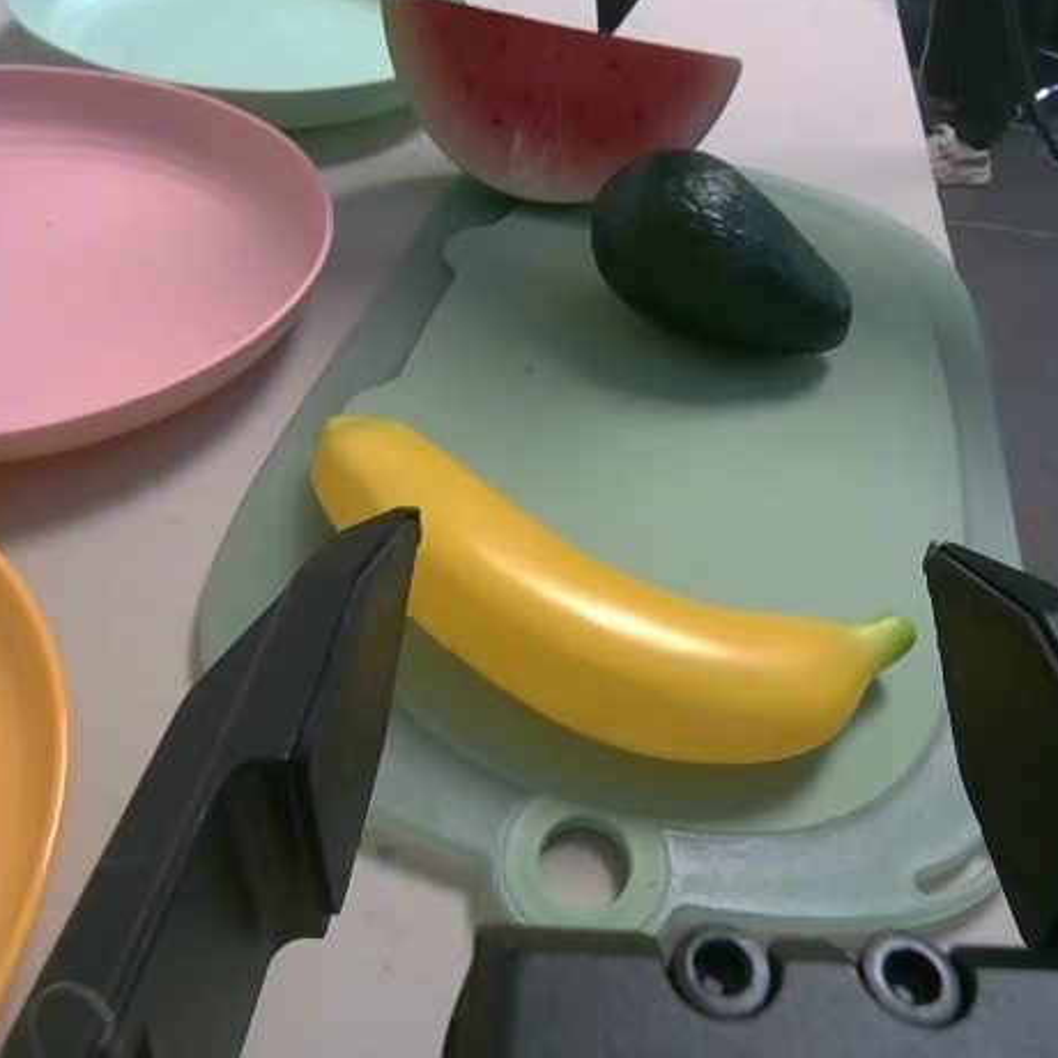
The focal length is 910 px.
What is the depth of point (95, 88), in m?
0.321
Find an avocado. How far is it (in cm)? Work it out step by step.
Position in the image: (698, 251)
Endpoints: (618, 172), (799, 353)
Size in pixels = √((799 − 618)² + (353 − 172)²) = 256 px
Actual size ≈ 8.4 cm
Distance = focal length × actual size / size in pixels = 910 × 8.4 / 256 = 29.9 cm
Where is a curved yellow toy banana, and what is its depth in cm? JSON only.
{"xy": [652, 672], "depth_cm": 18.7}
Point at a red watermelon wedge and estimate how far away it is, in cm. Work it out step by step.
Position in the image: (539, 109)
Endpoints: (401, 81), (696, 142)
Size in pixels = √((696 − 401)² + (142 − 81)²) = 301 px
Actual size ≈ 10.9 cm
Distance = focal length × actual size / size in pixels = 910 × 10.9 / 301 = 33.0 cm
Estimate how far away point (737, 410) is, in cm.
29.8
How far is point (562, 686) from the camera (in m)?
0.188
